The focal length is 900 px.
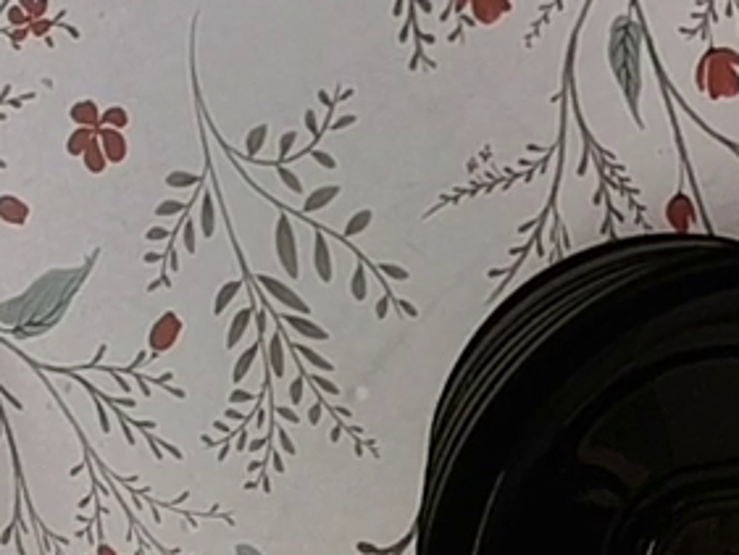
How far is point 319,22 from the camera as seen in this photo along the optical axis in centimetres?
19.0

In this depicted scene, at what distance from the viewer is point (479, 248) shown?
0.19m

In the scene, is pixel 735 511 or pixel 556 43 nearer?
pixel 735 511

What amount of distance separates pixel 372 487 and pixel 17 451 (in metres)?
0.09

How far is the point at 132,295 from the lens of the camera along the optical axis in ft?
0.66

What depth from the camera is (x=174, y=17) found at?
196 millimetres

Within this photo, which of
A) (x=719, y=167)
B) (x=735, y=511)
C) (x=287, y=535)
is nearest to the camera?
(x=735, y=511)

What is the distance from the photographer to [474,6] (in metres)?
0.18

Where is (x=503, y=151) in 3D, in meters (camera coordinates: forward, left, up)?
(0.184, -0.028, 0.026)

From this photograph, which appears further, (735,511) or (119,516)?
(119,516)

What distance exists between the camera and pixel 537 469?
103mm

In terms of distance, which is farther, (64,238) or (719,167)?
(64,238)

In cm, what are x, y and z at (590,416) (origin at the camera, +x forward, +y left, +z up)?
(10.6, -2.7, -1.7)

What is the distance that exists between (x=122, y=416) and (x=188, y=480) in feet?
0.07

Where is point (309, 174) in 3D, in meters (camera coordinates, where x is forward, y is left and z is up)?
(0.192, 0.013, 0.022)

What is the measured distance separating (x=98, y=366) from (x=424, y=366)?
76mm

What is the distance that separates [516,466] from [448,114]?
101 mm

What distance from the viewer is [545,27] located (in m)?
0.18

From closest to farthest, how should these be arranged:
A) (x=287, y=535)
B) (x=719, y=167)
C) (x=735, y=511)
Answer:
(x=735, y=511)
(x=719, y=167)
(x=287, y=535)

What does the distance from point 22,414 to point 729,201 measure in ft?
0.56

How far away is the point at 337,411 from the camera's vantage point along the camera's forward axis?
19.3 cm

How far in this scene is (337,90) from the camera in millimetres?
190

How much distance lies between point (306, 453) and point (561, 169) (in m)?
0.08
